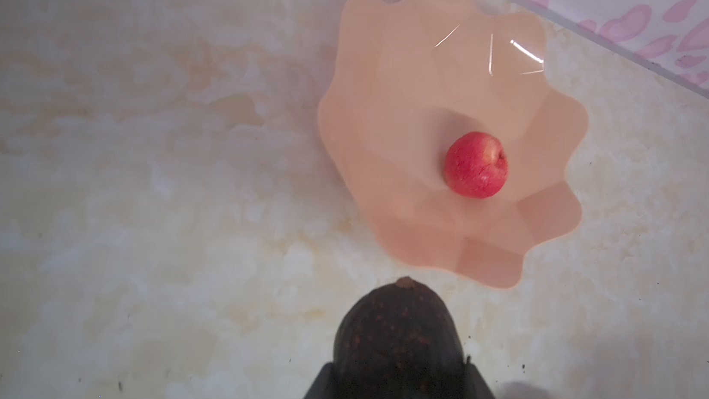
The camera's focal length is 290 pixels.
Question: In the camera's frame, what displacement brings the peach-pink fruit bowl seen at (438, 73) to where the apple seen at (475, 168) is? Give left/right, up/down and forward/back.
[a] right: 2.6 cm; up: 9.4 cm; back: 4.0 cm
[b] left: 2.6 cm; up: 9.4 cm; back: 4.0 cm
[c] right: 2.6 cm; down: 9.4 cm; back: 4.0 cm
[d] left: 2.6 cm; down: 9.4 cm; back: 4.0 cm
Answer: c

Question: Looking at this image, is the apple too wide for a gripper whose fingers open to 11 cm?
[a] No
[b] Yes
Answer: a

